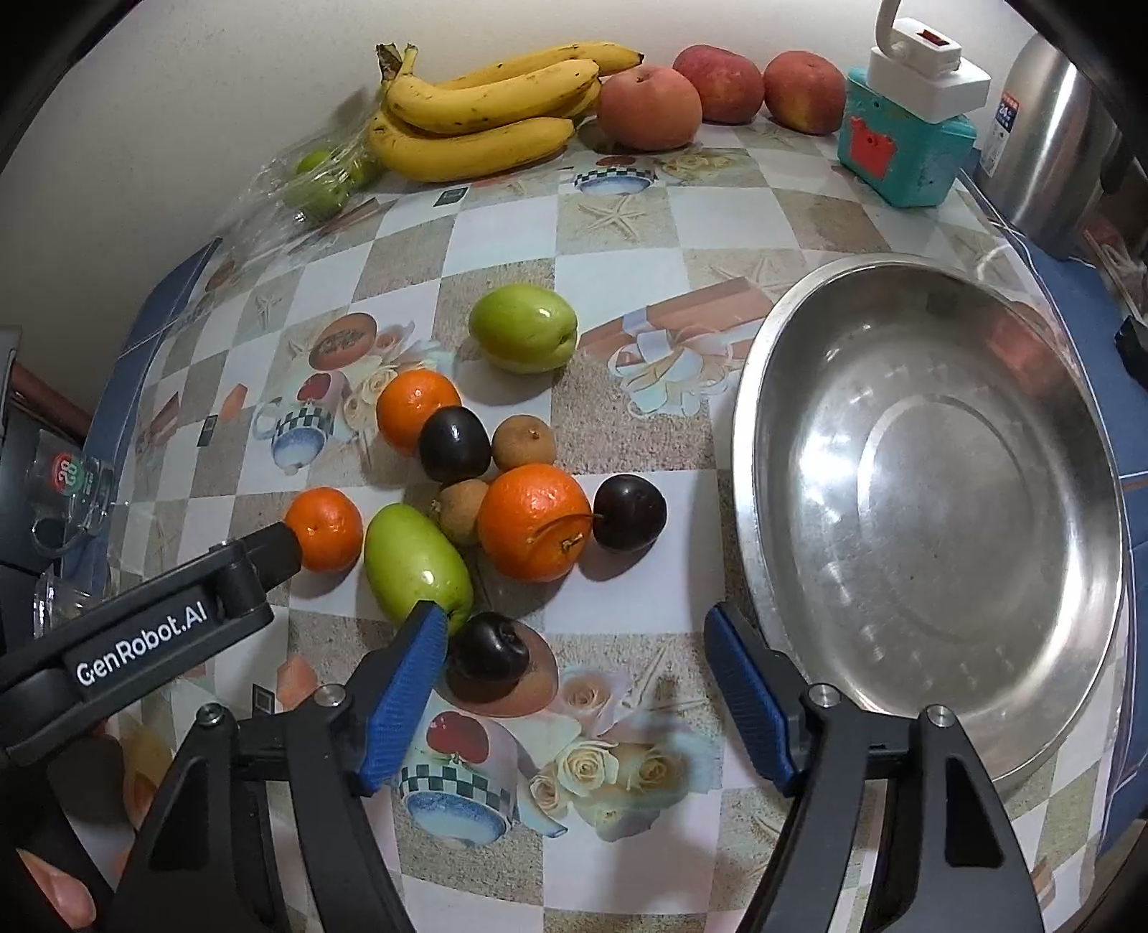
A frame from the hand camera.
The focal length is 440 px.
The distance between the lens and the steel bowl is 14 centimetres.
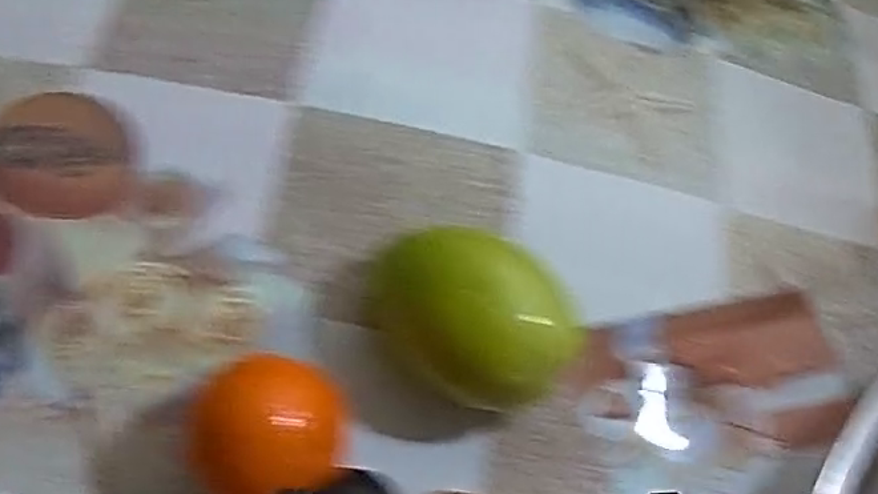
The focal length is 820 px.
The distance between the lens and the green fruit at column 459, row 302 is 18 centimetres.
